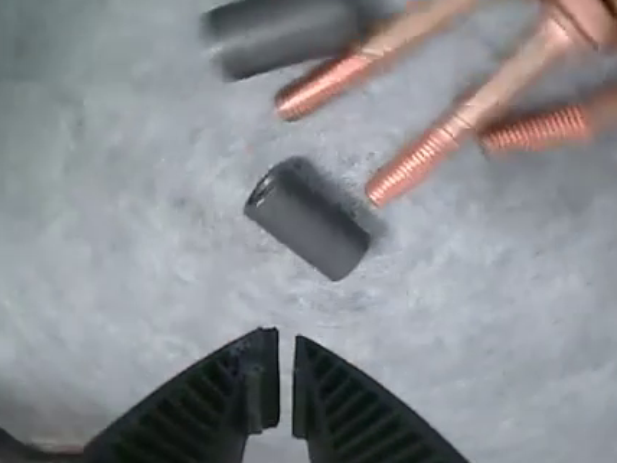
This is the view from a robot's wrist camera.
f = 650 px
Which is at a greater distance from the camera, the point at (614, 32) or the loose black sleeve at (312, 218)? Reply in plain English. Of the point at (614, 32) and the loose black sleeve at (312, 218), the more distant from the viewpoint is the loose black sleeve at (312, 218).
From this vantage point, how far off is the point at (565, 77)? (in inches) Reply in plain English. The distance between the camera and the point at (565, 77) comes out to 6.7 inches.
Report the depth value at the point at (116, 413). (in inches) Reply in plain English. The point at (116, 413) has a depth from the camera of 9.6 inches.
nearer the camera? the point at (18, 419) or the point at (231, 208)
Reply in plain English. In this photo, of the point at (18, 419) and the point at (231, 208), the one closer to the camera is the point at (231, 208).
